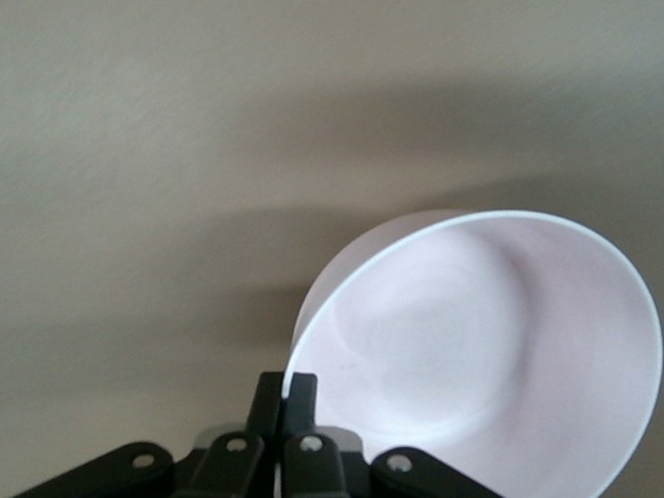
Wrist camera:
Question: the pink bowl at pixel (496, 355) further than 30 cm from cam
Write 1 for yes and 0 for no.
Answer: 0

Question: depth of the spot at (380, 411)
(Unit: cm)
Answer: 21.3 cm, roughly.

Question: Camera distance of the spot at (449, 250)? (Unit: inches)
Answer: It's roughly 7.9 in from the lens.

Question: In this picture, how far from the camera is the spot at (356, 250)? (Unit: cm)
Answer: It's 18.6 cm away.

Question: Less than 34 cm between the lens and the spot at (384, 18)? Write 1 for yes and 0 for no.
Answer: 1

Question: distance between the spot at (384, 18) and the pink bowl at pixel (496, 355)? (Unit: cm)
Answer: Just about 14.1 cm.

